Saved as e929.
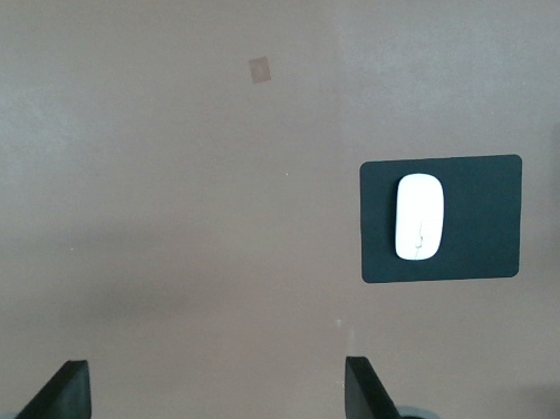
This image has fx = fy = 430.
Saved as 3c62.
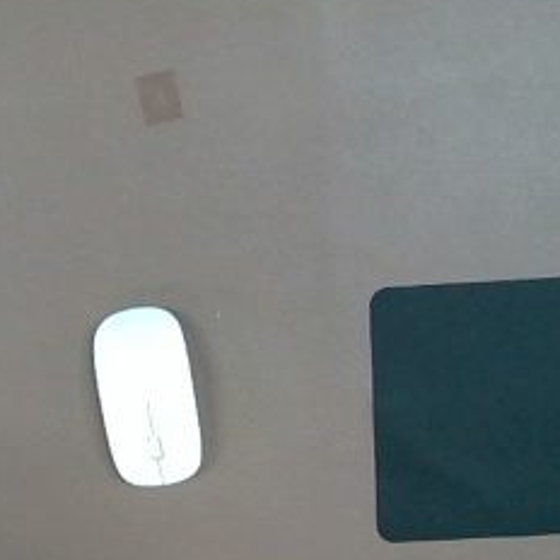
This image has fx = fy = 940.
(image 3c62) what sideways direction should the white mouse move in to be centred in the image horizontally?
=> right
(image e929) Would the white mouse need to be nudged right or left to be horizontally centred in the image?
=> left
